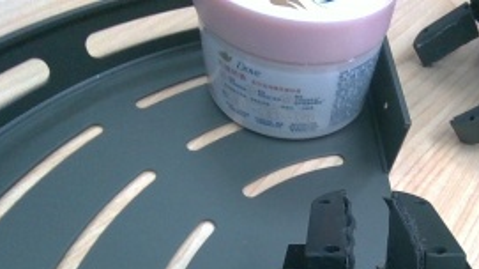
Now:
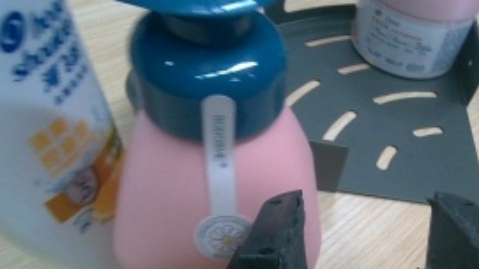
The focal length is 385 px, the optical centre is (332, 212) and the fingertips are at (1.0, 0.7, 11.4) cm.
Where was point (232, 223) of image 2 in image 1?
out of view
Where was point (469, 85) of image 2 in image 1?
[389, 139]
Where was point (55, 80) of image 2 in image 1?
out of view
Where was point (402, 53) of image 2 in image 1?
[277, 112]
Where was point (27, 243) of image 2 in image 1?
out of view
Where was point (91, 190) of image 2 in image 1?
out of view
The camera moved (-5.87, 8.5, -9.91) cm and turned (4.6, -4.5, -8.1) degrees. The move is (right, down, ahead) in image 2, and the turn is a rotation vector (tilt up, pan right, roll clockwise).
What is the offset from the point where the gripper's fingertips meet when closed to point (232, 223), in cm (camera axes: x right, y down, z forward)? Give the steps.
Same point in image 1: out of view, so can't triangulate
Depth ≈ 9.3 cm
Right of the camera = (x − centre x) × depth ÷ focal length = (232 − 332) × 9.3 ÷ 385 = -2.4 cm
Down from the camera = (y − centre y) × depth ÷ focal length = (223 − 212) × 9.3 ÷ 385 = 0.3 cm
Offset = (right, down, depth) − fingertips = (-2.4, 0.3, 9.3) − (1.0, 0.7, 11.4) = (-3.4, -0.4, -2.1) cm
Would the fingertips close on that exact spot? maybe
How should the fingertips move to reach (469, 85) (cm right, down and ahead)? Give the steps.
Same point in image 1: (389, 139)
Lens distortion: small
With the camera's turn undone = (389, 139) rotated by (-4.6, 4.5, 8.1) degrees = (427, 181)
Shift in y = 181 − 85 = 96 px
Pixels from centre = 181 − 212 = -31 px
Depth = (focal length × move down − pixels from centre × move ahead) ÷ shift = (385 × 8.5 − (-31) × (-9.91)) ÷ 96 = (3272.5 − 307.21) ÷ 96 = 2965.29 ÷ 96 = 30.9 cm
Right of the camera = (x − centre x) × depth ÷ focal length = (469 − 332) × 30.9 ÷ 385 = 11.0 cm
Down from the camera = (y − centre y) × depth ÷ focal length = (85 − 212) × 30.9 ÷ 385 = -10.2 cm
Offset = (right, down, depth) − fingertips = (11.0, -10.2, 30.9) − (1.0, 0.7, 11.4) = (10.0, -10.9, 19.5) cm
Would the fingertips close on that exact spot? no
